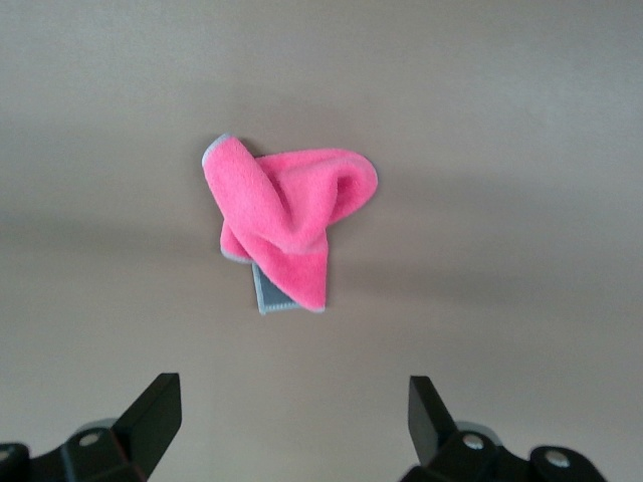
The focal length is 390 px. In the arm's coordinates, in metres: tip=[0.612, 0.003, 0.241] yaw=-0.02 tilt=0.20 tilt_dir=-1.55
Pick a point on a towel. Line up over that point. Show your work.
Towel: pixel (286, 221)
Where the gripper would land: (306, 248)
Offset right in the picture ≈ -0.016 m
Offset up in the picture ≈ 0.023 m
Picture right, in the arm's axes = (cos(yaw), sin(yaw)) = (cos(-0.02), sin(-0.02)) = (1.000, -0.020)
Picture up, in the arm's axes = (-sin(yaw), cos(yaw)) = (0.020, 1.000)
Move = offset right × picture right + offset up × picture up = -0.016 × (1.000, -0.020) + 0.023 × (0.020, 1.000) = (-0.016, 0.023) m
Goal = tip + move = (0.612, 0.003) + (-0.016, 0.023) = (0.596, 0.026) m
Length of the move = √((-0.016)² + 0.023²) = 0.028 m
Lined up before moving (within 0.02 m)? 0.028 ≥ 0.02, so no
